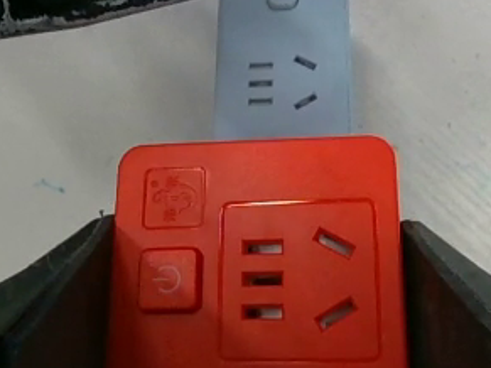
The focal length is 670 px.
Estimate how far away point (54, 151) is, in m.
0.32
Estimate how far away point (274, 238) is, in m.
0.13
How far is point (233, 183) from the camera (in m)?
0.13
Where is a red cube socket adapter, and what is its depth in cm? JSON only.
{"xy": [257, 308], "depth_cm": 13.0}
